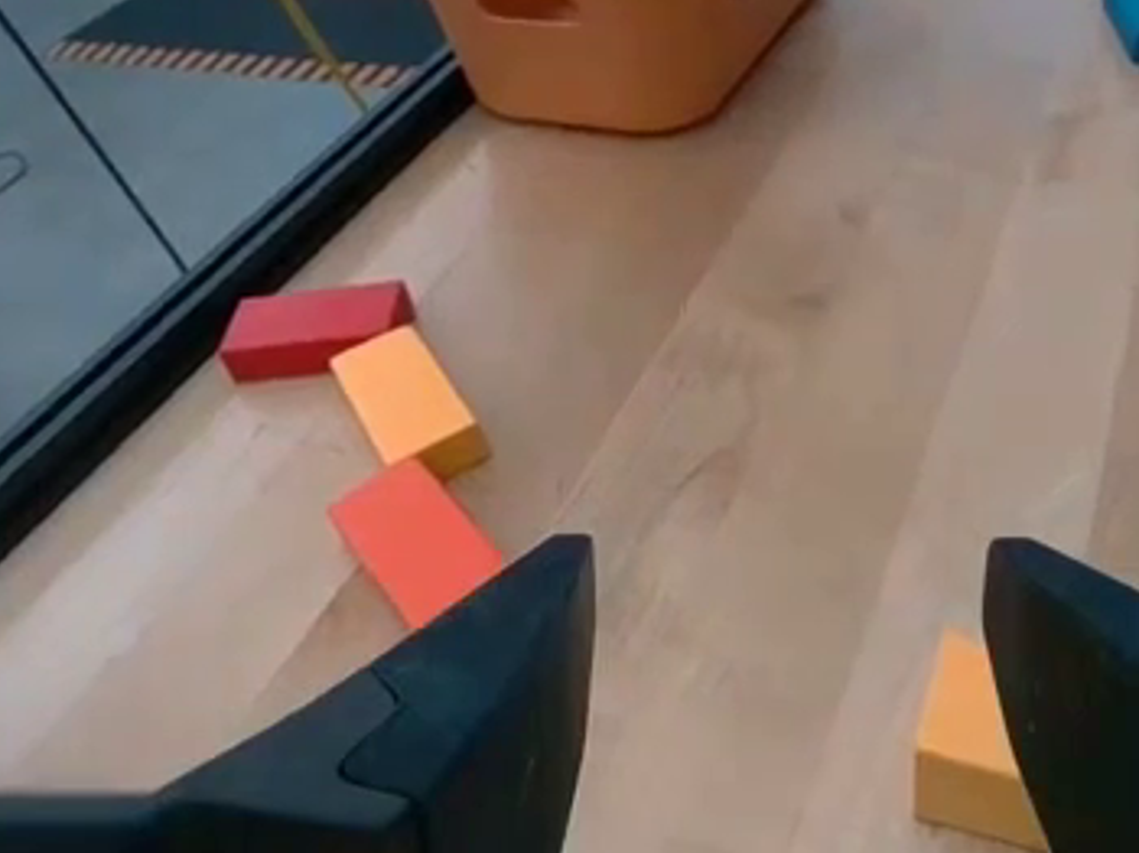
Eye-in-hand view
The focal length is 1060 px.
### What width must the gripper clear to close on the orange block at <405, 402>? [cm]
2.9 cm

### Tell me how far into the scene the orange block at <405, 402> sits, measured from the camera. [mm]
321 mm

